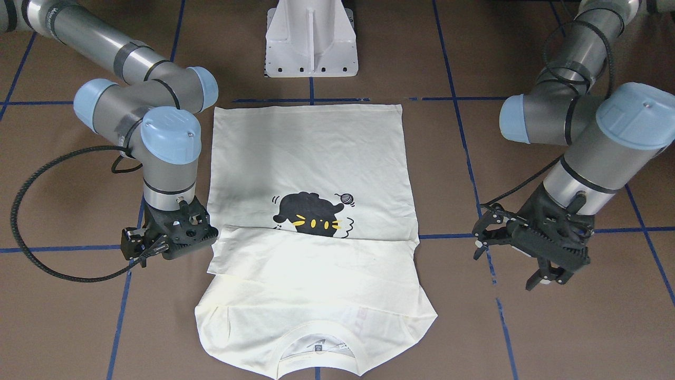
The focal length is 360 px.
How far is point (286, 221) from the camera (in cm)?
84.8
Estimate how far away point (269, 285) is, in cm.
78.2
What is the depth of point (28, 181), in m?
0.855
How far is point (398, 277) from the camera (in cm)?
78.8
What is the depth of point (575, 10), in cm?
119.8
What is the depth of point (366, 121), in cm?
97.3
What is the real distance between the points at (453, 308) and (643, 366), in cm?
40.0
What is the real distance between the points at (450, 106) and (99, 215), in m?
0.925
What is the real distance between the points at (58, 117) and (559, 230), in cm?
113.1
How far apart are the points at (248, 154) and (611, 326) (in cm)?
91.0
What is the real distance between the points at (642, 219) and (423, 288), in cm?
58.1
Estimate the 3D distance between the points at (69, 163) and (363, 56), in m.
0.816
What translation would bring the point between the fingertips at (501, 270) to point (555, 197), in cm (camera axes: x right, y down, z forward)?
1.0, -12.1, -13.1
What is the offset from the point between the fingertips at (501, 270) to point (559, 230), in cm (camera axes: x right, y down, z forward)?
-0.4, -8.2, -16.2
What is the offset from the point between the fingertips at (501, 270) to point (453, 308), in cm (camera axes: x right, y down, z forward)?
-2.1, 12.1, 18.6
